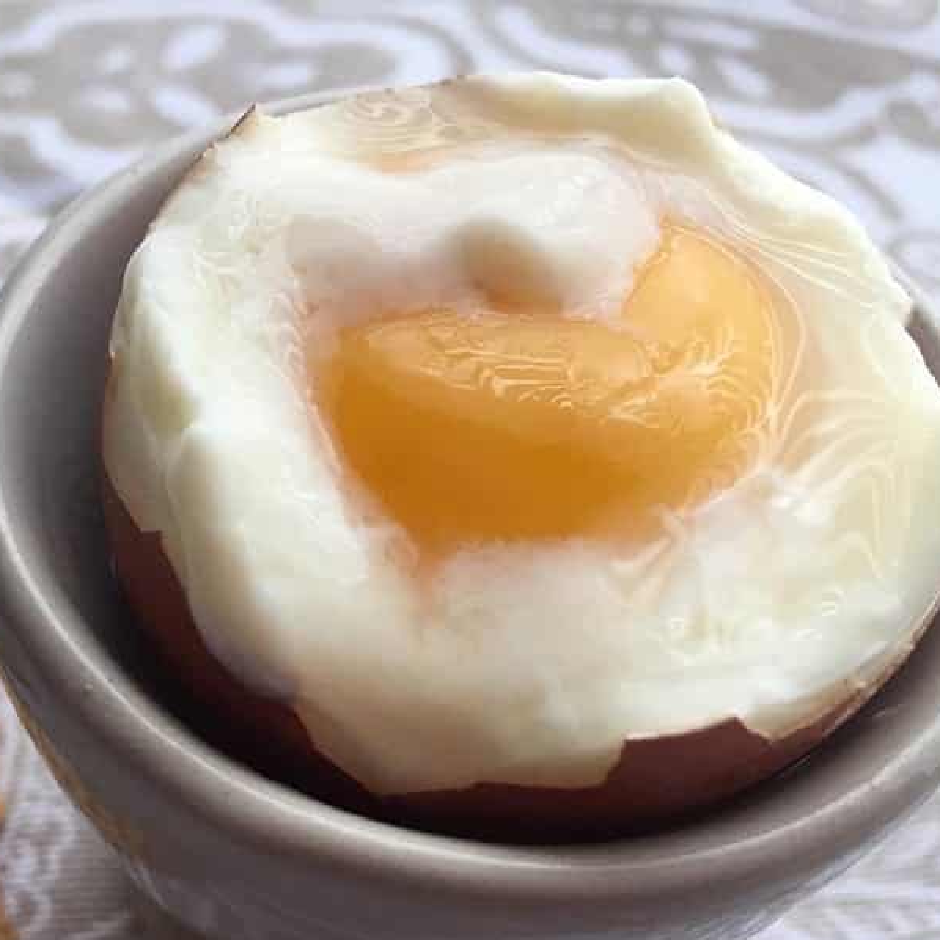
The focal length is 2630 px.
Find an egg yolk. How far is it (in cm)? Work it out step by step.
Pixel: (558, 404)
Opposite edges: (341, 451), (778, 357)
Span in pixels = sqrt((778 - 341)^2 + (451 - 357)^2) = 447 px
True span ≈ 2.2 cm
Distance = focal length * true span / span in pixels = 2630 * 2.2 / 447 = 12.9 cm
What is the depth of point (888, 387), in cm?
13.6
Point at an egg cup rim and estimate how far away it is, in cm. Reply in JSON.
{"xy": [382, 843], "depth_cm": 12.2}
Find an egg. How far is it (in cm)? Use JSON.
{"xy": [524, 451], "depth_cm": 12.7}
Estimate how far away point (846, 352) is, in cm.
13.7
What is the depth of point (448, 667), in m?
0.125
